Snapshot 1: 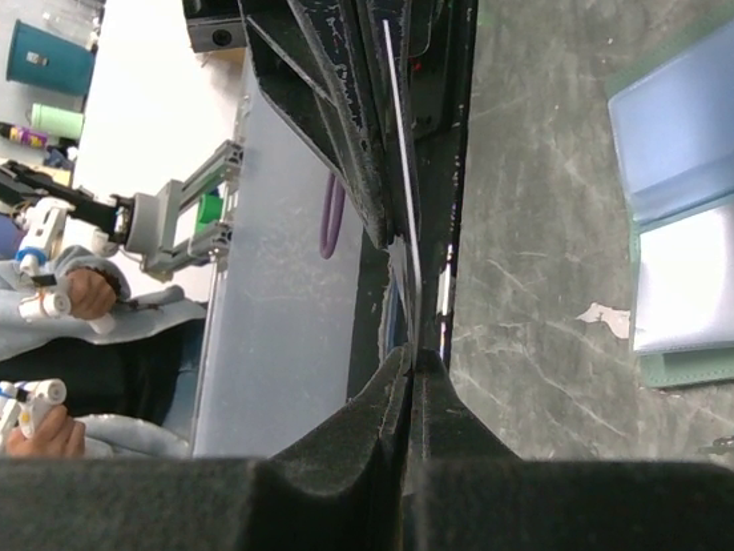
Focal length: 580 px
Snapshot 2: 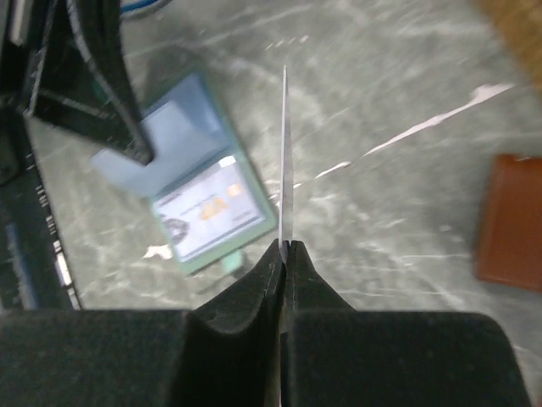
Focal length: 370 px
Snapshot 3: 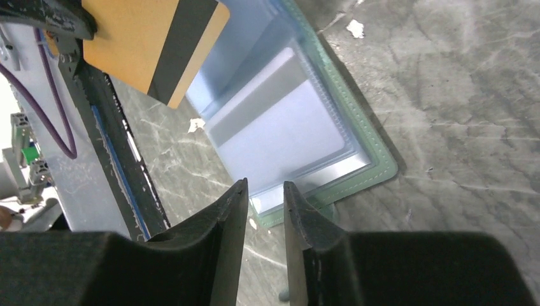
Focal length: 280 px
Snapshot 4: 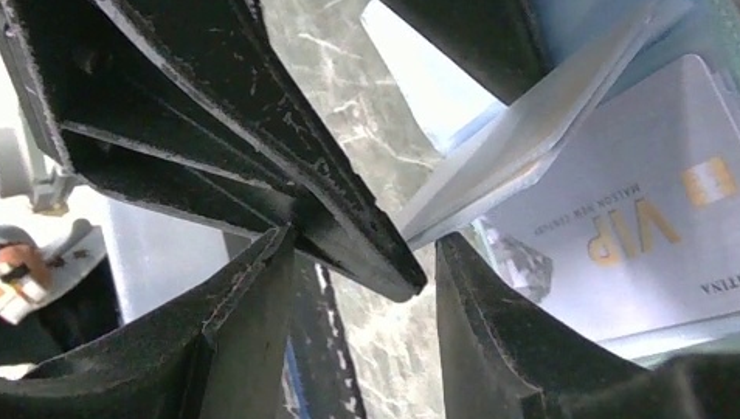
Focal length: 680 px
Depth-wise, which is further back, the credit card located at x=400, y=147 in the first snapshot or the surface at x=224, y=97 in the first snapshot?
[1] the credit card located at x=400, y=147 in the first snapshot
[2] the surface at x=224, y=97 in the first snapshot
[2]
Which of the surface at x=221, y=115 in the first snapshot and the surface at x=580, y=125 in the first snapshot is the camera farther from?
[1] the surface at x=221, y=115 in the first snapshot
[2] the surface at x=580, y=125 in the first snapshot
[1]
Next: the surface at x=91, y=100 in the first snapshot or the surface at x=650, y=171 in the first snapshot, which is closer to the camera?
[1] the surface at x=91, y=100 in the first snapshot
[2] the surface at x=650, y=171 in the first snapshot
[2]
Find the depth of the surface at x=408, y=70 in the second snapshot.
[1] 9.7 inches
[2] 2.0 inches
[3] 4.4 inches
[1]
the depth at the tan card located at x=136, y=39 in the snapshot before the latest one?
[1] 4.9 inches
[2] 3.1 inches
[1]
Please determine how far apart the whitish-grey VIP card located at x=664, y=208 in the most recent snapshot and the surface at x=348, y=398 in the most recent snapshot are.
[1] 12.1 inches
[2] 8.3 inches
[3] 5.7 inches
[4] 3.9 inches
[2]
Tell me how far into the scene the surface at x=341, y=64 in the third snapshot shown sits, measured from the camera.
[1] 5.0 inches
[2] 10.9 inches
[1]
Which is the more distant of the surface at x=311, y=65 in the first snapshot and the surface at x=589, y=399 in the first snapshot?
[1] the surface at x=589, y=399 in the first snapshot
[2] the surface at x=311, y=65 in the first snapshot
[1]
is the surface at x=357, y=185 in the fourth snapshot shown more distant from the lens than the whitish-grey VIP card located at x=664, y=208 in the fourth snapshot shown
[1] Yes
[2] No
[2]
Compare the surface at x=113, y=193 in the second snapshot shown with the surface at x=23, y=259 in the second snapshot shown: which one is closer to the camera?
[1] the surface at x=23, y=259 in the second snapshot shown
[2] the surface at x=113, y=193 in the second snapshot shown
[2]
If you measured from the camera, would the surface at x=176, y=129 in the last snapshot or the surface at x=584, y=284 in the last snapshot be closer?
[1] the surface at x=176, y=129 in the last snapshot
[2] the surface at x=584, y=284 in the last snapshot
[1]
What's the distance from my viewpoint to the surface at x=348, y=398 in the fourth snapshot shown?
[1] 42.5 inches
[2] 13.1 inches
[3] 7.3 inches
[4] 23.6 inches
[2]
